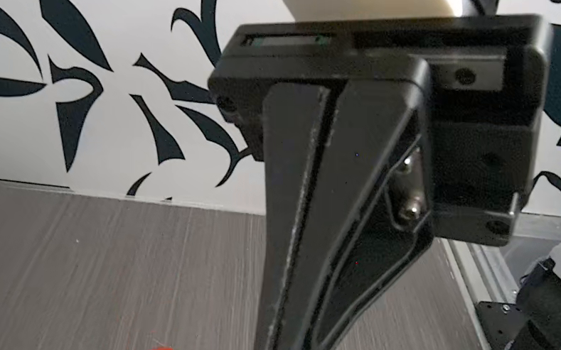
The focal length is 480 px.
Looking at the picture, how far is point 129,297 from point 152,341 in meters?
0.070

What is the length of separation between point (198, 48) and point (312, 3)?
540 mm

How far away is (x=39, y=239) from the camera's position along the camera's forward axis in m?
0.620

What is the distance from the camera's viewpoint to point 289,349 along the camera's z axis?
0.380ft

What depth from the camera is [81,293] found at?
55.4 centimetres

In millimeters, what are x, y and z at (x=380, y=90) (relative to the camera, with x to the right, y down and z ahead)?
(27, -20, 129)

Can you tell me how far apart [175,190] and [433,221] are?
25.83 inches

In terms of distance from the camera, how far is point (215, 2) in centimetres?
64.0

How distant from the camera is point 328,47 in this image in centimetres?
14.7

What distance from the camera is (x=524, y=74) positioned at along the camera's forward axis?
5.12 inches

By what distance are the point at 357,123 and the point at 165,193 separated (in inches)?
27.07

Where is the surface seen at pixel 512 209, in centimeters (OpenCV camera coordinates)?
(7.4, 1.1, 14.9)

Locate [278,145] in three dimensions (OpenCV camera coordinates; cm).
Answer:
(0.0, -0.7, 13.6)

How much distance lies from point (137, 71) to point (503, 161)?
0.614m

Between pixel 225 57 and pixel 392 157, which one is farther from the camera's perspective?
pixel 225 57

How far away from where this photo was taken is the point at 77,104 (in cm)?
70.8

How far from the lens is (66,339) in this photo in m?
0.499

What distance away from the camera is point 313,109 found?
0.444 feet

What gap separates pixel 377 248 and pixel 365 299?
0.059 feet
